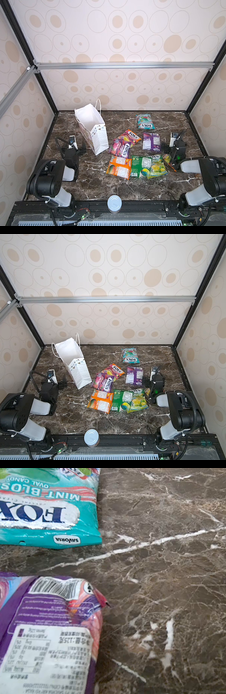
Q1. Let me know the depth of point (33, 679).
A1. 5.6 in.

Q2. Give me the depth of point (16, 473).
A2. 10.4 in.

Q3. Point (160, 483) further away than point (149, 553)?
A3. Yep.

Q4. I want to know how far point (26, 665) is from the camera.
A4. 5.8 in.

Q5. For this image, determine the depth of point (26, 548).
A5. 10.2 in.

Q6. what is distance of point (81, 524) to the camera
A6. 9.2 in.

